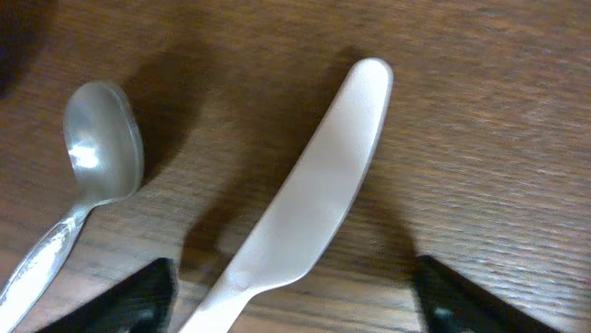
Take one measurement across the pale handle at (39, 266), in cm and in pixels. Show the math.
Physical size ~ 1.2 cm
Opposite edges: (26, 256), (54, 277)
Apparent size = sqrt((54 - 26)**2 + (277 - 256)**2) = 35 px
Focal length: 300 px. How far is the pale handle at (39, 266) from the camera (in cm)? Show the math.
Distance = focal length * physical size / apparent size = 300 * 1.2 / 35 = 10.3 cm
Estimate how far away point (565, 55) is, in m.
0.09
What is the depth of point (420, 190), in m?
0.10
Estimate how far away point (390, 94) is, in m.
0.09
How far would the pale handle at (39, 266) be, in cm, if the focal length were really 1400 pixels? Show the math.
Distance = focal length * physical size / apparent size = 1400 * 1.2 / 35 = 48.0 cm
